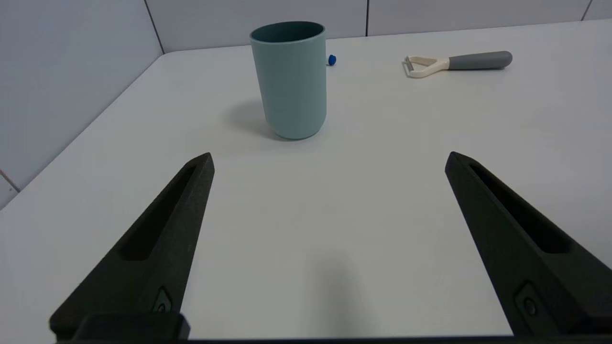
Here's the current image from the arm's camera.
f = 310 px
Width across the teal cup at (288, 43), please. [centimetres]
The real-world width of the teal cup at (288, 43) is close to 6.7 centimetres.
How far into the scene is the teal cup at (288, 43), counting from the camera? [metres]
In this image, the depth of the teal cup at (288, 43) is roughly 0.262 metres.
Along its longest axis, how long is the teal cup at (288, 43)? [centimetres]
At full length, the teal cup at (288, 43) measures close to 12.0 centimetres.
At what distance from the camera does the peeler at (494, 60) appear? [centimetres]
Looking through the camera, the peeler at (494, 60) is about 42.9 centimetres away.
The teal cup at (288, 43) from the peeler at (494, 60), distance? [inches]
The distance separating the teal cup at (288, 43) and the peeler at (494, 60) is roughly 12.9 inches.
